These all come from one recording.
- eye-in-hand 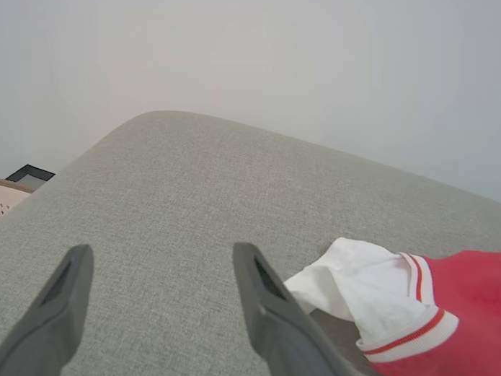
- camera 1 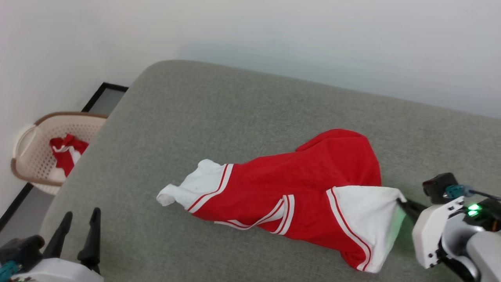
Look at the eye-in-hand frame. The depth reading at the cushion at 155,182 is 34.0 cm.
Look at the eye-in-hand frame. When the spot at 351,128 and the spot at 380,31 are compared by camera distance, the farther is the spot at 351,128.
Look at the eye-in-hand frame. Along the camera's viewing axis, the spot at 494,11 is 56.9 cm out.
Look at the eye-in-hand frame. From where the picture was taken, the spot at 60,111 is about 75.9 cm away.
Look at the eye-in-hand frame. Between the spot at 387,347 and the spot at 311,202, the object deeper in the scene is the spot at 311,202.
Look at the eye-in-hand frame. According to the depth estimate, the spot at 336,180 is 41.3 cm from the camera.
